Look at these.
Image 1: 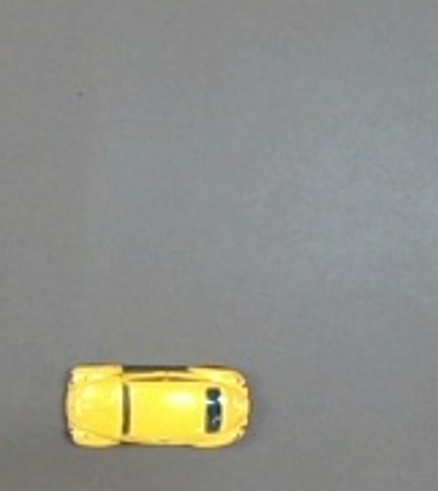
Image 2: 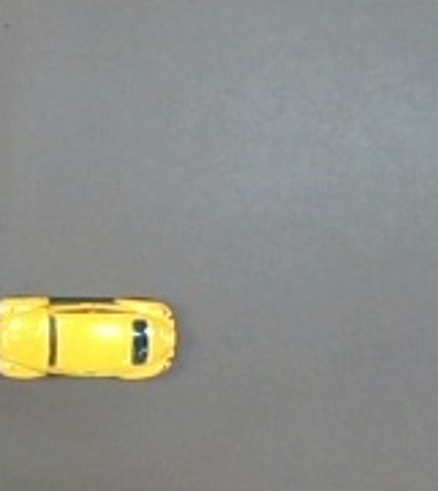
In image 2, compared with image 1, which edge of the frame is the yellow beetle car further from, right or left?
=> right
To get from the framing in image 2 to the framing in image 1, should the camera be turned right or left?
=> left
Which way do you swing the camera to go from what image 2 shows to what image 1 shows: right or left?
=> left
